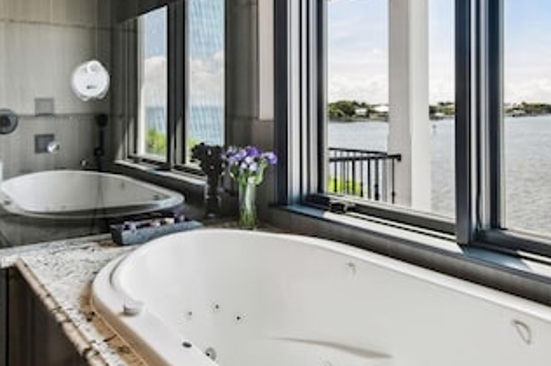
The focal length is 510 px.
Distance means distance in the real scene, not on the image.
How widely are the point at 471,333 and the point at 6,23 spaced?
2.15 m

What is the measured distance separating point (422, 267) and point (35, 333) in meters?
1.43

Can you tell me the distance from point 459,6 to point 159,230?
160 cm

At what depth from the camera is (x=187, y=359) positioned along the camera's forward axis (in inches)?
48.3

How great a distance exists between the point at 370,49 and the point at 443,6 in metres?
0.93

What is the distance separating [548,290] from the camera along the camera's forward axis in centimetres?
157

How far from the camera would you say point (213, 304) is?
219 centimetres

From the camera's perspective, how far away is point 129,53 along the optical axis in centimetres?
247

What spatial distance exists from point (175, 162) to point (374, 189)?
1.81 meters

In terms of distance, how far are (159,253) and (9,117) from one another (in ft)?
2.96

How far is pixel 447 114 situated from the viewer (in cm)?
237

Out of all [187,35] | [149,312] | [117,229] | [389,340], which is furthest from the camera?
[187,35]

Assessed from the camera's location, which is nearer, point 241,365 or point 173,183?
point 241,365

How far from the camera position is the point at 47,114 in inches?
89.5

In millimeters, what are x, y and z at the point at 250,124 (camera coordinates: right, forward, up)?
(-146, 2807, 335)

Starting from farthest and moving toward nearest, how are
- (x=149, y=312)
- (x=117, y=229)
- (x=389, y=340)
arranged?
(x=117, y=229) → (x=389, y=340) → (x=149, y=312)

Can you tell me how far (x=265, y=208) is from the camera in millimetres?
2750

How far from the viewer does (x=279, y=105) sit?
265cm

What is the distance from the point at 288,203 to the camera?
2.70m

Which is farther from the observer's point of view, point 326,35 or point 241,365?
point 326,35

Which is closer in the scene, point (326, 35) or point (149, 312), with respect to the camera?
point (149, 312)

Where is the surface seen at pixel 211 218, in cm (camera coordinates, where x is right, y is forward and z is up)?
(-35, 279, -18)

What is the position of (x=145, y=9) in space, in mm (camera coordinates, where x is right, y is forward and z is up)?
(-675, 2489, 899)
